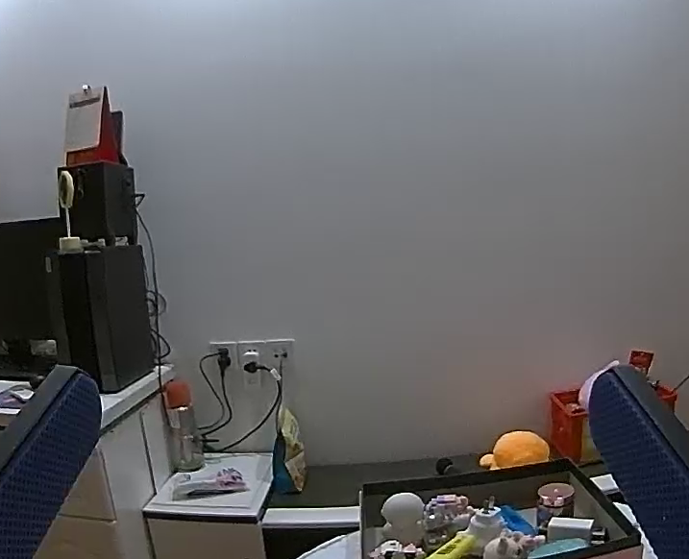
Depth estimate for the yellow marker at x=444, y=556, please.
1.8 feet

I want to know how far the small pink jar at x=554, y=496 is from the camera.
2.1 feet

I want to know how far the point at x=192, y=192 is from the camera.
5.5 feet

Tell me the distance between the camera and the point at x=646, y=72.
5.2 feet

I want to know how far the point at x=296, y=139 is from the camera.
5.4 feet

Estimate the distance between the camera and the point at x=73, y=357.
4.5 feet

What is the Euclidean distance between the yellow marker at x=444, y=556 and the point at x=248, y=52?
4.9 feet

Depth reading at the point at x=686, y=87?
5.1 feet

